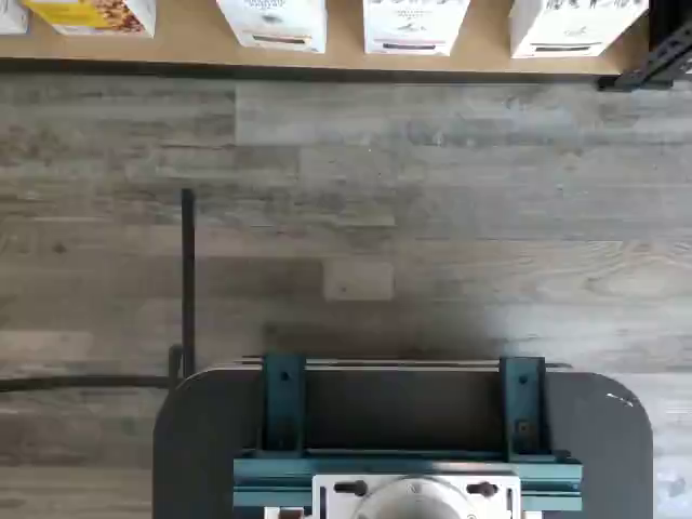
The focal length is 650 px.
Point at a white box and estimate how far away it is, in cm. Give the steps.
Location: (546, 27)
Opposite edges: (510, 29), (626, 29)
Span in the image = 626 - 510 = 116 px
Real span ≈ 14.6 cm
Depth = focal length × real span / span in the image = 650 × 14.6 / 116 = 81.8 cm
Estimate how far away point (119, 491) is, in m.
0.979
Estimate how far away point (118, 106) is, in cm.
99.5
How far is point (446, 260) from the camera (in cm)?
99.2
